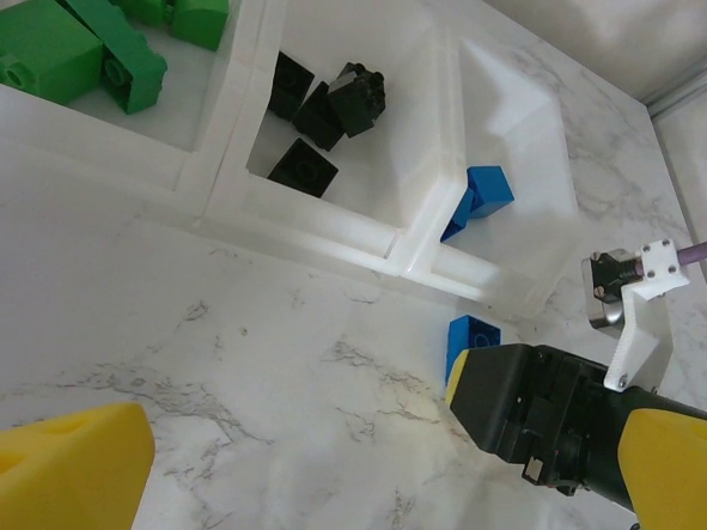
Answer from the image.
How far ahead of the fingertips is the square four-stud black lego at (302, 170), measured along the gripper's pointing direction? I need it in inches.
I'd say 8.3 in.
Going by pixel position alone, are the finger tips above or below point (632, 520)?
In the image, the finger tips are above point (632, 520).
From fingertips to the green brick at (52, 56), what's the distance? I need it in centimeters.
The fingertips are 23.7 cm from the green brick at (52, 56).
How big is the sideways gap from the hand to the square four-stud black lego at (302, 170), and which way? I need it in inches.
Something like 2.1 in left.
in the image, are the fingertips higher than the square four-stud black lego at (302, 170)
No.
